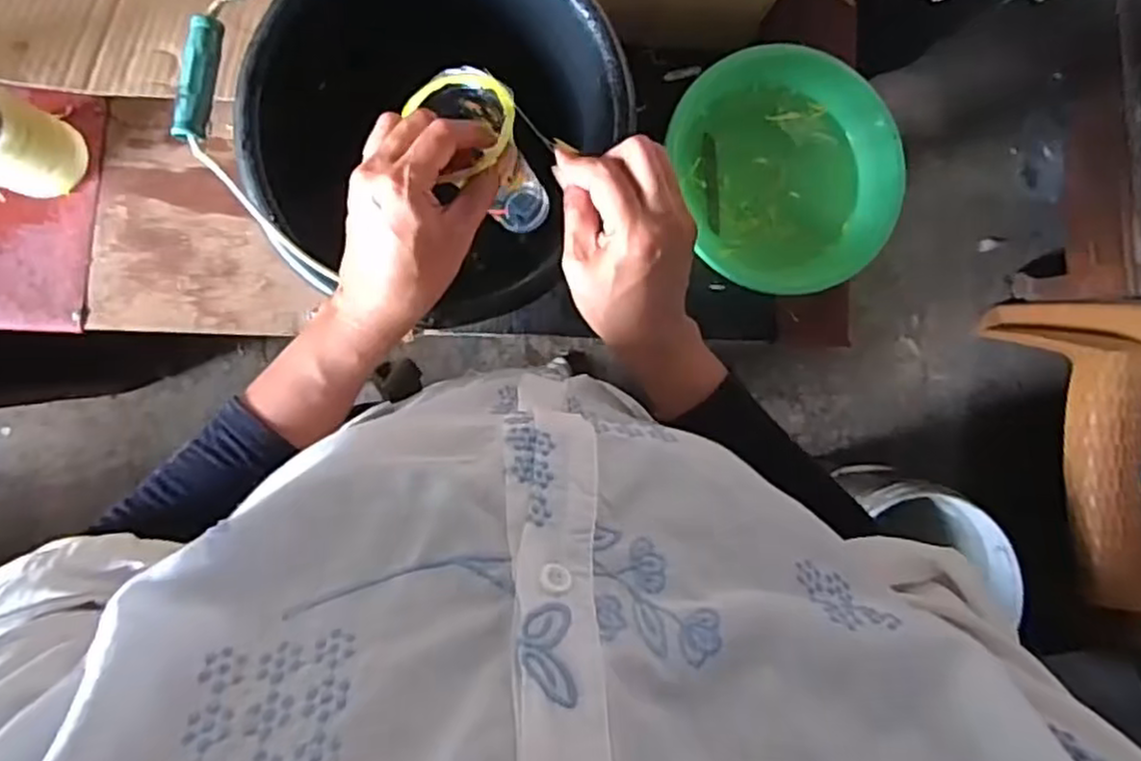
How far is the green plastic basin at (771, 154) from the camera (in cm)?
72.3
